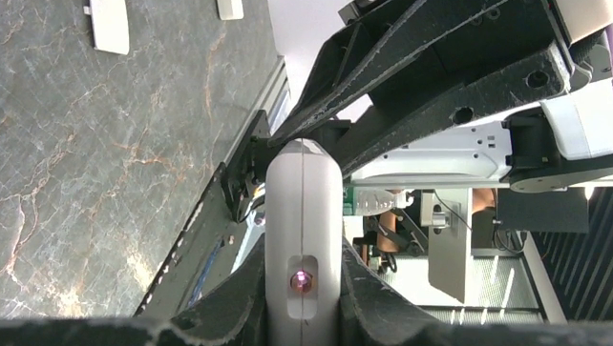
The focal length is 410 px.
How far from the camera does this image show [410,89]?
204 mm

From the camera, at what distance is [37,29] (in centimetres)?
23.6

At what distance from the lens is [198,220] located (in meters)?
0.425

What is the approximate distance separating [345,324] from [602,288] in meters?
4.393

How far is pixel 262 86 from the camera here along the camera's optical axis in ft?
2.200

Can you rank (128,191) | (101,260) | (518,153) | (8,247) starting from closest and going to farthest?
(8,247) → (101,260) → (128,191) → (518,153)

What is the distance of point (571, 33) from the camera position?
0.562 ft

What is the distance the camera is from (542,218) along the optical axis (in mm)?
1000

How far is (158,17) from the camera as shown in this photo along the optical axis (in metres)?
0.364

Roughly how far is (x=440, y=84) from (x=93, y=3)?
0.763ft

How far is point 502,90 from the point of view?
0.179m

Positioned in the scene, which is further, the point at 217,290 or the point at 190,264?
the point at 190,264

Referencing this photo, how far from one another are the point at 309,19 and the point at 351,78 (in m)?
0.623

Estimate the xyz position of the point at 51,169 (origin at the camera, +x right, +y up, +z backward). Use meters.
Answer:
(-0.150, 0.002, -0.242)

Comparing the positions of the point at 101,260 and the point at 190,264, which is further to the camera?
the point at 190,264

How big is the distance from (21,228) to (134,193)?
0.104 meters

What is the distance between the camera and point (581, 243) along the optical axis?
12.453 ft

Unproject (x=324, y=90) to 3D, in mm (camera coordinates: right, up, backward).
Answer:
(9, 41, -205)

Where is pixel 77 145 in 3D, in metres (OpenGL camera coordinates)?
(-0.146, 0.018, -0.264)

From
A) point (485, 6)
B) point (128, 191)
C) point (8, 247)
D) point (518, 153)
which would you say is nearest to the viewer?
point (485, 6)

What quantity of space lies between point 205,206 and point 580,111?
14.88 inches

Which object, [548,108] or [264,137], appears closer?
[548,108]

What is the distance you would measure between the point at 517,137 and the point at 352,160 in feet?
1.266
